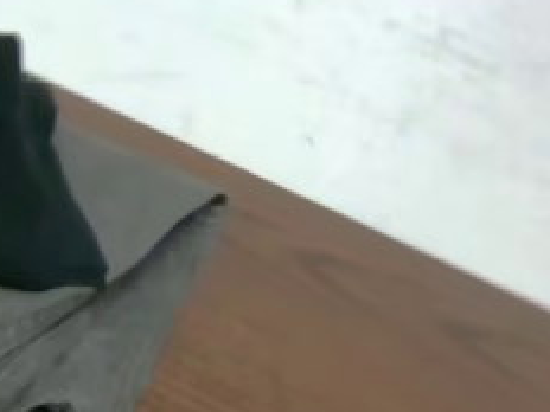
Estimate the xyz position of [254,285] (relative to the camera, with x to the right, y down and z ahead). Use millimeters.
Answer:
(-14, 48, 474)

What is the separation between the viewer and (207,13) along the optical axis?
0.57 meters

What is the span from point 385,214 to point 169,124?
0.18 m

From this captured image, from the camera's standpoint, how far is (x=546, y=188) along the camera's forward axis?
24.38 inches

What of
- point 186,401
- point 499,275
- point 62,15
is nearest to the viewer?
point 186,401

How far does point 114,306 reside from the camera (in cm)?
33.7

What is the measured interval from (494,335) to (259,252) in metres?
0.18

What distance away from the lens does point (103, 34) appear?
0.58m

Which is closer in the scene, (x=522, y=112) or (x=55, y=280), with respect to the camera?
(x=55, y=280)

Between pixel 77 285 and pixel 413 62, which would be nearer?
pixel 77 285

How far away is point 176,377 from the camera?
0.37 metres

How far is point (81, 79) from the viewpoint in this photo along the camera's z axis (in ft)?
1.95

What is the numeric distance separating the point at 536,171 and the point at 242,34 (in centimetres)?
23.5

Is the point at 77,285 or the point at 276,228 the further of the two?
the point at 276,228

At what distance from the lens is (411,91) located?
1.949 feet

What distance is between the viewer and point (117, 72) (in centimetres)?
59.2

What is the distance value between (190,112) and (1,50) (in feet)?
0.77

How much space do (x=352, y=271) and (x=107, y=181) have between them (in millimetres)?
226

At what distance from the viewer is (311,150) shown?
0.61m

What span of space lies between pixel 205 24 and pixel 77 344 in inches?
13.19

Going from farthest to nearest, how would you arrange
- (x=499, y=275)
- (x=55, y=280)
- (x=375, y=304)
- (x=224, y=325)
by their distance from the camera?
(x=499, y=275) → (x=375, y=304) → (x=224, y=325) → (x=55, y=280)

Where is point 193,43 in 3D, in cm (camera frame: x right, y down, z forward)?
(-6.2, -11.9, 58.3)

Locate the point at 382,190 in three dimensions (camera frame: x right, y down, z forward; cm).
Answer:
(7.8, -1.0, 62.5)
